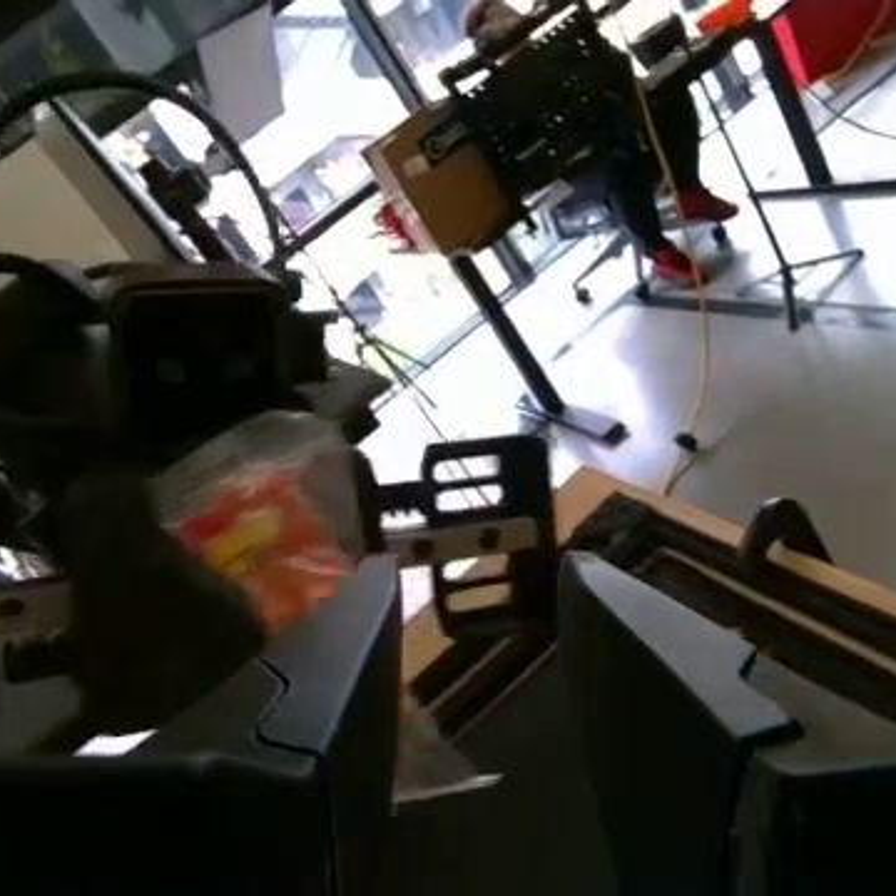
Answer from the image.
(1) distance from camera to the candy near (262, 533) in centimeters?
Solution: 12.7 cm
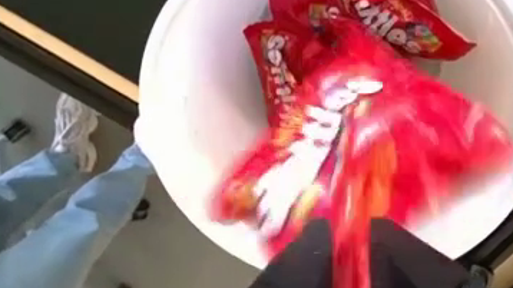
(2) distance from camera to the white basket near (188, 15) in centimeters?
Solution: 16.5 cm
